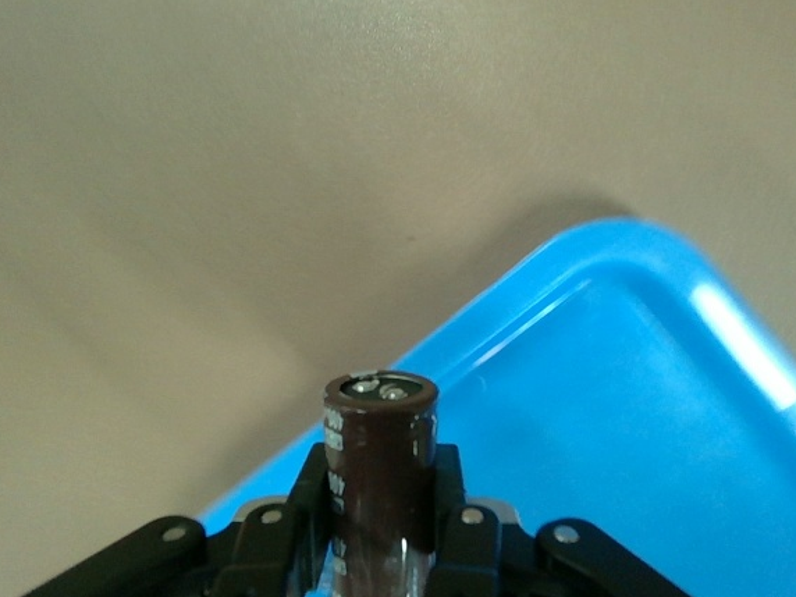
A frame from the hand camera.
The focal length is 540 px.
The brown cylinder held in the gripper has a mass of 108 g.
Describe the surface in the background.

A plain beige surface

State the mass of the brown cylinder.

The brown cylinder has a mass of 108 g.

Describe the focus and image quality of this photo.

The image is somewhat soft and grainy, with the background surface looking blurry.

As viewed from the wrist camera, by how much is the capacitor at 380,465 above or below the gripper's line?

2.4 cm up.

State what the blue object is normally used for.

Holding or carrying items

